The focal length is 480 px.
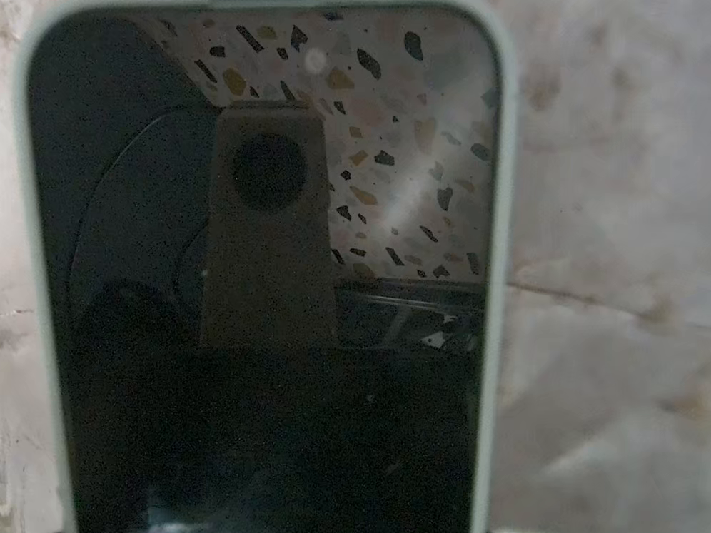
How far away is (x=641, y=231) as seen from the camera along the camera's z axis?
0.266 ft

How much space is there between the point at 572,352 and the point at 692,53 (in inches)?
1.74

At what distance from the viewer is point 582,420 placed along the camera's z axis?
9.2 centimetres

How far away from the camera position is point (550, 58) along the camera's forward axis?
0.081m

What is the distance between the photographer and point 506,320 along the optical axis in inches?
3.64

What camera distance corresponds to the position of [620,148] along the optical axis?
8.0 cm

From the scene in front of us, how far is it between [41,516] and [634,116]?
0.266 metres

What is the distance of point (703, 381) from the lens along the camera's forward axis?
0.082 meters

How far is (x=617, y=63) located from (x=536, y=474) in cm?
6.8

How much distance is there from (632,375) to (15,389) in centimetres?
22.1

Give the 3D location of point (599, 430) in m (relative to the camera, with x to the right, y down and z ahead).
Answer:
(0.042, 0.027, 0.091)

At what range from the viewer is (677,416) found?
0.085 meters

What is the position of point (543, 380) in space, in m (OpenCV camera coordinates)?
(0.033, 0.019, 0.093)

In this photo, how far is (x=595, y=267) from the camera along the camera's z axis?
0.278 ft

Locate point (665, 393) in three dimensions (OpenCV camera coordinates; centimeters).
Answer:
(4.8, 1.9, 8.5)

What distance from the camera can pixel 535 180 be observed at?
0.085m

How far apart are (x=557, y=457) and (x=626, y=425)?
13 mm
